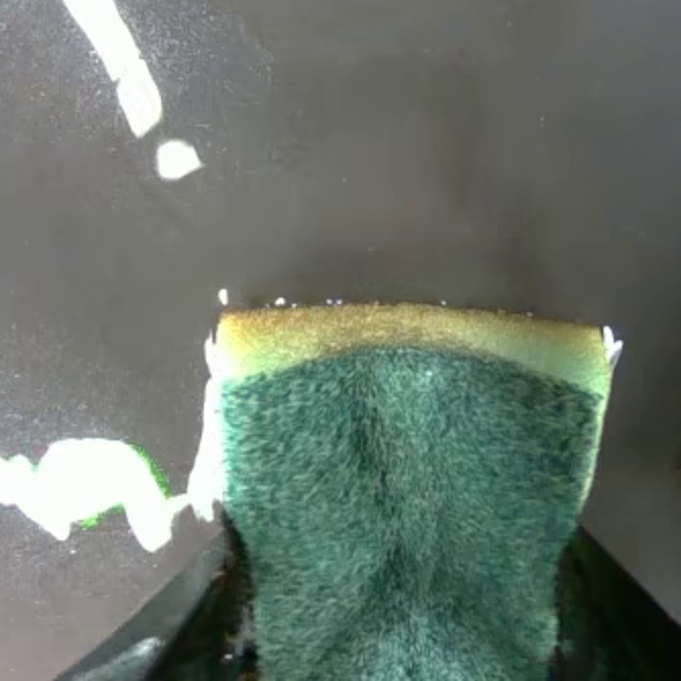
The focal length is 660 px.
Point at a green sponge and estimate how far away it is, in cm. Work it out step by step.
Position in the image: (402, 414)
Opposite edges: (223, 493), (584, 493)
Size in pixels = 584 − 223 = 361 px
Real size ≈ 4.7 cm
Depth = focal length × real size / size in pixels = 660 × 4.7 / 361 = 8.6 cm
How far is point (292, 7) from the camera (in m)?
0.093
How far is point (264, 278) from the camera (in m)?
0.104
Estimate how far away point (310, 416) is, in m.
0.083
